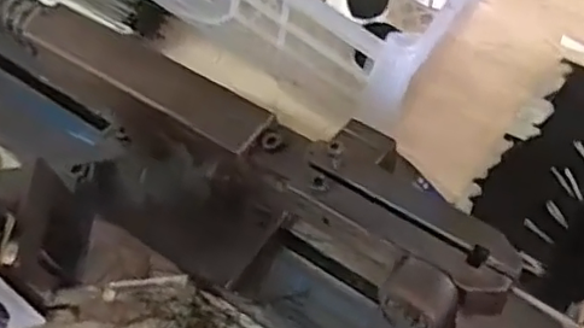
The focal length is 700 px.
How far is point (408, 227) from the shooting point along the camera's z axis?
0.313 metres

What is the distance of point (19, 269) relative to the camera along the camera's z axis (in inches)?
15.29

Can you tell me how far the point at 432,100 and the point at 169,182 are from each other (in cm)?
20.7

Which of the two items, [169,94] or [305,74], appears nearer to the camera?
[169,94]

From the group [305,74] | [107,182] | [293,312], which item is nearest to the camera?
[293,312]

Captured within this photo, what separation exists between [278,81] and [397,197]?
0.815 ft

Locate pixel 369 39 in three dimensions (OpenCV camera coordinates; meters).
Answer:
(0.051, -0.080, 0.454)

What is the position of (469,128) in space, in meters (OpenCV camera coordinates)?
(0.135, -0.027, 0.523)

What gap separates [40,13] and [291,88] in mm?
186

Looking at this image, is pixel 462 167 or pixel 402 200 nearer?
pixel 402 200

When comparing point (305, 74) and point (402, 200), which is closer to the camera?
point (402, 200)

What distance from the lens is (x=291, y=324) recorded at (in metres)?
0.425

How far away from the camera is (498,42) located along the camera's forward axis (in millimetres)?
563

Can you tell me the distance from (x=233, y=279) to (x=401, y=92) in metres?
0.164

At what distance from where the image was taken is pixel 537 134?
505 mm

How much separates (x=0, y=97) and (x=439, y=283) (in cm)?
39.7

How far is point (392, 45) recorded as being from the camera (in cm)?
44.2

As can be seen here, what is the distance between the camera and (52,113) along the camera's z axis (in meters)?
0.553

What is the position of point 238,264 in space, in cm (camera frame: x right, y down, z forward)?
(-3.2, 6.3, 44.6)

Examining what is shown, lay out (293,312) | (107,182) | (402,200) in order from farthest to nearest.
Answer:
1. (107,182)
2. (293,312)
3. (402,200)

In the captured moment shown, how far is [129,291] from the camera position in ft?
1.388

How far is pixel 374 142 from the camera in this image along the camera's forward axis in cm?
34.6

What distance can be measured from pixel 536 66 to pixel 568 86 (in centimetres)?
3.6
